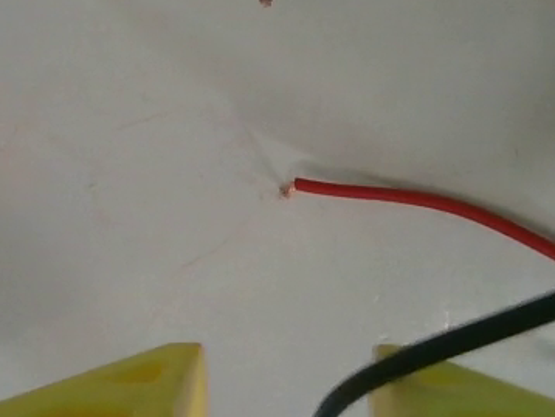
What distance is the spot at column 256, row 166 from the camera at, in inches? About 6.5 in.
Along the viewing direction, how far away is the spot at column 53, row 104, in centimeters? About 20.8 cm.
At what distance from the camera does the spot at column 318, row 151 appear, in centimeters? About 15.3 cm.
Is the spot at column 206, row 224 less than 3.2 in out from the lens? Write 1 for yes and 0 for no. 0
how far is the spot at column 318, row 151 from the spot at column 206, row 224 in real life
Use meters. About 0.048 m.
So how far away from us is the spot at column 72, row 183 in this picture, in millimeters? About 217 mm.
